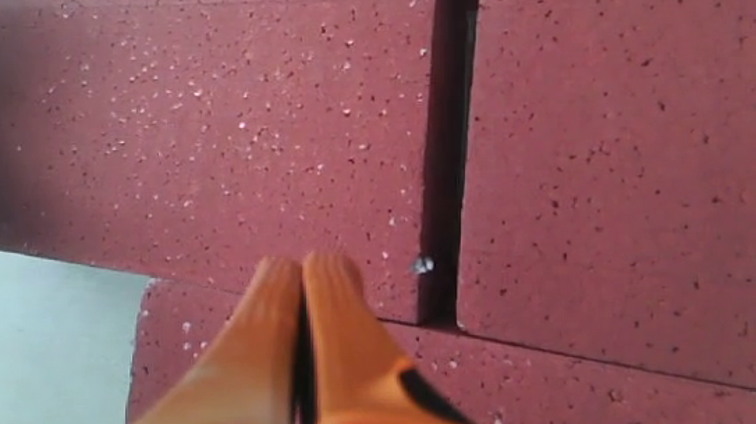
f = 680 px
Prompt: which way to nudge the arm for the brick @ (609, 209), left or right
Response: right

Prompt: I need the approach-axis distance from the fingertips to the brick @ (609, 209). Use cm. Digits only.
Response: 8.4

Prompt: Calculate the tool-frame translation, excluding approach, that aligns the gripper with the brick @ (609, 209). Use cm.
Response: right 9.2, then down 2.5

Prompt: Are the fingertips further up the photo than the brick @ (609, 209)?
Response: no

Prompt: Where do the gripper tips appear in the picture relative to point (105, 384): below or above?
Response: above

